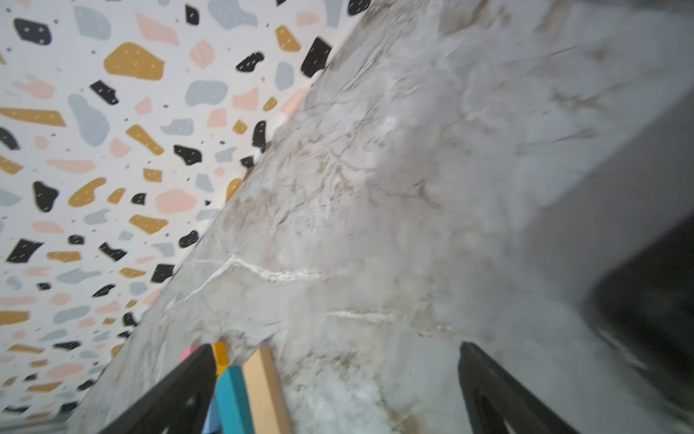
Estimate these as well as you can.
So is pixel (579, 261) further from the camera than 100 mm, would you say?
Yes
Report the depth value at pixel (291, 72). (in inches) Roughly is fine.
15 in
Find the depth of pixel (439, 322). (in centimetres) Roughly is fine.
17 cm
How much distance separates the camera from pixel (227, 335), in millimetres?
310 mm
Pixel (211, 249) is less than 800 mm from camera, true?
Yes
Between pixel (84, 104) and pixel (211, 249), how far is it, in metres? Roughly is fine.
0.24 m
